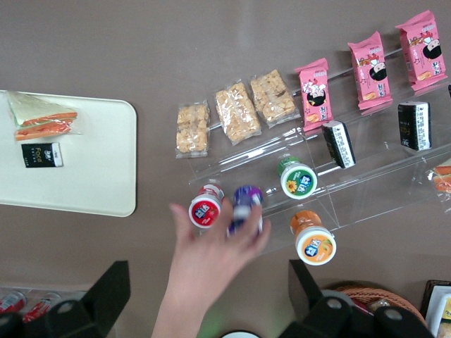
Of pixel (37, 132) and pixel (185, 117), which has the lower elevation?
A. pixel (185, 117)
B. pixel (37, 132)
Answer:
A.
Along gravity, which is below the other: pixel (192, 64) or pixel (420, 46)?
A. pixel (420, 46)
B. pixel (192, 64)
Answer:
B.
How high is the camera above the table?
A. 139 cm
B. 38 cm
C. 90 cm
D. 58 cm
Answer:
D.
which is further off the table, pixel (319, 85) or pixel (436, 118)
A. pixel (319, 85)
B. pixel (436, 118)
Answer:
A.
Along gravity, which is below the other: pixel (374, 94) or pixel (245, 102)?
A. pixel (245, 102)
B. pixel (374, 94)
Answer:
A.
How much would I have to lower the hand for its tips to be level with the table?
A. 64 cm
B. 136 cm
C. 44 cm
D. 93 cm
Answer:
C.
